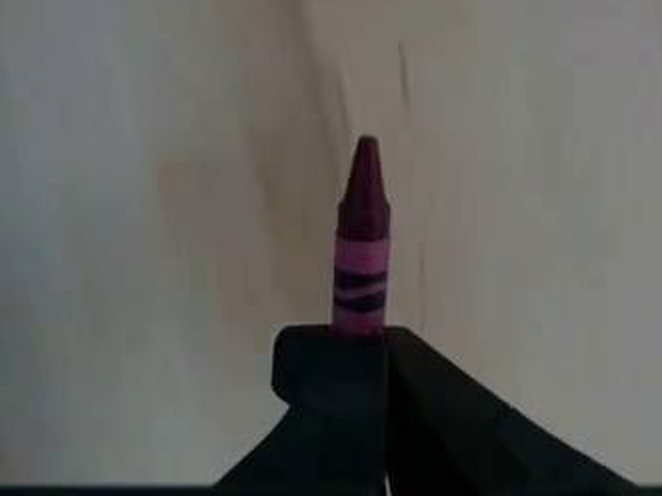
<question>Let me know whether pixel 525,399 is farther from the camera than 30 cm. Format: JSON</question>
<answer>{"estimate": false}</answer>
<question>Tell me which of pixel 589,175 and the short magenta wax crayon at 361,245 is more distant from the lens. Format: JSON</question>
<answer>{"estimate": "pixel 589,175"}</answer>
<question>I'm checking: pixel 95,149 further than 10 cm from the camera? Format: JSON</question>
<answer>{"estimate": true}</answer>
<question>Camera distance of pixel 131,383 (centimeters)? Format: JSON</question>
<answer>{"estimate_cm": 16.2}</answer>
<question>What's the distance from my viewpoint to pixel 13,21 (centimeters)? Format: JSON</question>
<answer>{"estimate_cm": 15.0}</answer>
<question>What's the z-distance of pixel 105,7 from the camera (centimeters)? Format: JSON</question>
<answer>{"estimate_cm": 15.2}</answer>
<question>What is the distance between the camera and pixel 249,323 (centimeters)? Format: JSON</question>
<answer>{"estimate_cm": 16.5}</answer>
